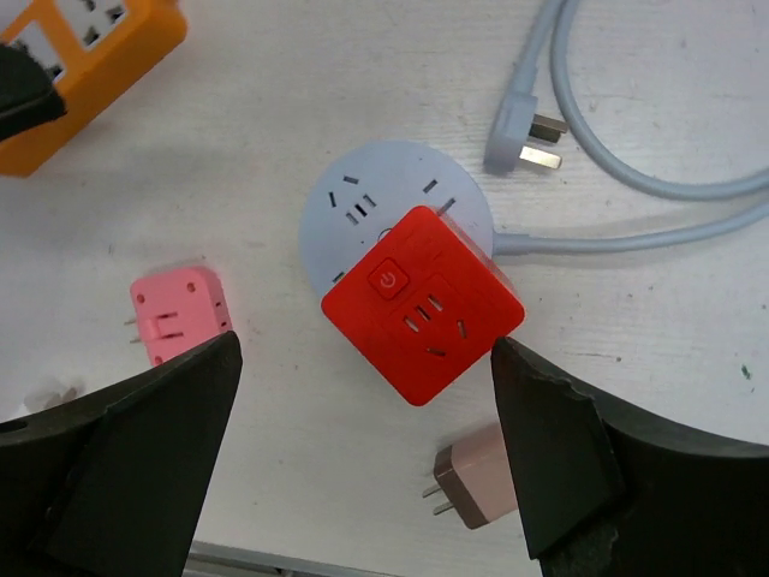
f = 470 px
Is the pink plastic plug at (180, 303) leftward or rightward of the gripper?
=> left
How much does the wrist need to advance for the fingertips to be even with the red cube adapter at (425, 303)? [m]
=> 0.029m
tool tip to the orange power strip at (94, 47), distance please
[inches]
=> 9.3in
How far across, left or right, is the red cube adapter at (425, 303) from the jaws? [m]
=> right 0.022m
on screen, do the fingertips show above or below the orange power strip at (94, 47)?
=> below
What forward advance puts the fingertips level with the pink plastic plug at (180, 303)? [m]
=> 0.092m
